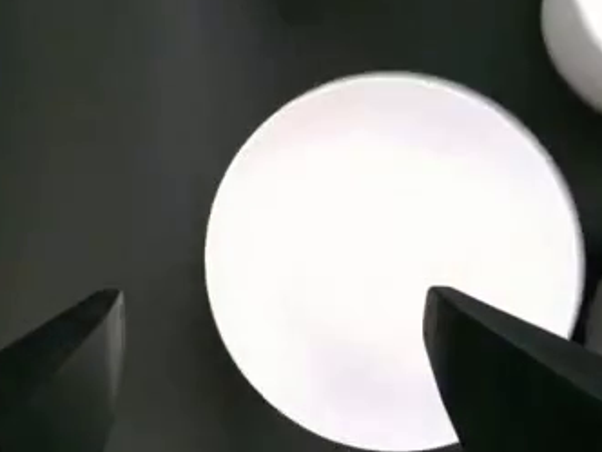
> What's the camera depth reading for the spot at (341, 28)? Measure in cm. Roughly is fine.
Approx. 36 centimeters
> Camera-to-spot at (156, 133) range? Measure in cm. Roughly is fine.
Approx. 34 centimeters
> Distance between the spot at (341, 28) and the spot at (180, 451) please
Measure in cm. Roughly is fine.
Approx. 26 centimeters
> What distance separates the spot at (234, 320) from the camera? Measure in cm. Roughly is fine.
Approx. 24 centimeters
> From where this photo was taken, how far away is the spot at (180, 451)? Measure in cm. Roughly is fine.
Approx. 31 centimeters
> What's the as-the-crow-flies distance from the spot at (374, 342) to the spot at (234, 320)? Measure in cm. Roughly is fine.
Approx. 6 centimeters
